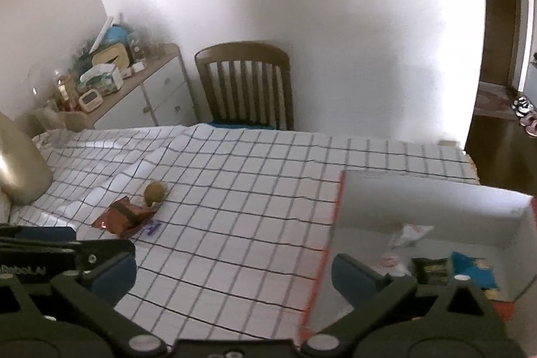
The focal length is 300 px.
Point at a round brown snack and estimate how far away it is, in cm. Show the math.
Position in the image: (154, 191)
Edge pixels: (143, 199), (166, 186)
Size in pixels = √((166 − 143)² + (199 − 186)²) = 26 px
True size ≈ 4.9 cm
Distance = focal length × true size / size in pixels = 300 × 4.9 / 26 = 56.5 cm
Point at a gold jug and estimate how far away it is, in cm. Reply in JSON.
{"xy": [12, 157], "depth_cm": 58.5}
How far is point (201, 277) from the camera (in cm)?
41.4
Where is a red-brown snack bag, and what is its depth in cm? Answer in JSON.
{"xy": [123, 219], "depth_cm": 47.0}
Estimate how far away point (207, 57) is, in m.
1.21
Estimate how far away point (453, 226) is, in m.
0.34
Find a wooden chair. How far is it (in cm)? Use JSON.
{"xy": [245, 87], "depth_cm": 126.0}
